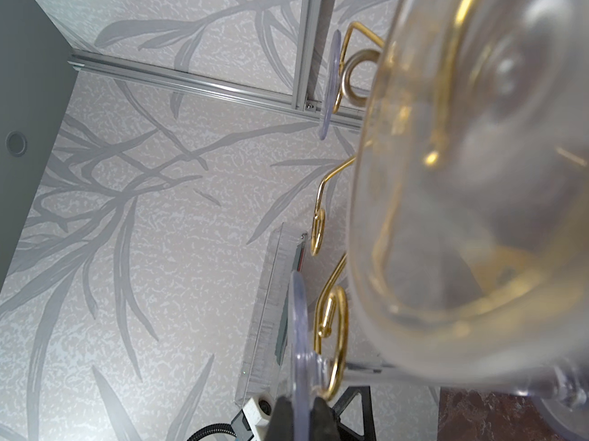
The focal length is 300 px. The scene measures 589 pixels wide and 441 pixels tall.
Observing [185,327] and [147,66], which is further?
[147,66]

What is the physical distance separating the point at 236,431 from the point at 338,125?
2.151 ft

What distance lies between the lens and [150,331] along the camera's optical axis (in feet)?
2.130

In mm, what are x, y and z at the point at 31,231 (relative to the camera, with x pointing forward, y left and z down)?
(675, 579, 24)

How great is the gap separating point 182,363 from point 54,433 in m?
0.269

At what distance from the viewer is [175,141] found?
2.445ft

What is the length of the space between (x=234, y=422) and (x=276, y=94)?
654 mm

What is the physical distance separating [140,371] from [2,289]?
1.099 feet

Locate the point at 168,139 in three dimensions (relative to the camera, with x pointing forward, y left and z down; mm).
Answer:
(745, 303, -181)

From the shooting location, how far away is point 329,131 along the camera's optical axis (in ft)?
2.558

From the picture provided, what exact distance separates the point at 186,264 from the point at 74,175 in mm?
324

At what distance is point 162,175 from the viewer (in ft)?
2.379

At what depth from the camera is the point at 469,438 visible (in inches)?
19.29

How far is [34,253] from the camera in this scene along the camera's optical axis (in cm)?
66.6

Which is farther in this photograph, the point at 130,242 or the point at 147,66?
the point at 147,66

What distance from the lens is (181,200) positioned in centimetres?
71.6

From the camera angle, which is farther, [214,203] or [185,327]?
[214,203]

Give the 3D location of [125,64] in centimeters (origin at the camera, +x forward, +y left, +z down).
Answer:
(74.8, 40.3, -34.6)

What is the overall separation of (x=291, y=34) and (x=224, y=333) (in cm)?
58.4

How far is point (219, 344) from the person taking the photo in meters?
0.655

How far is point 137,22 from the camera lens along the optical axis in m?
0.640
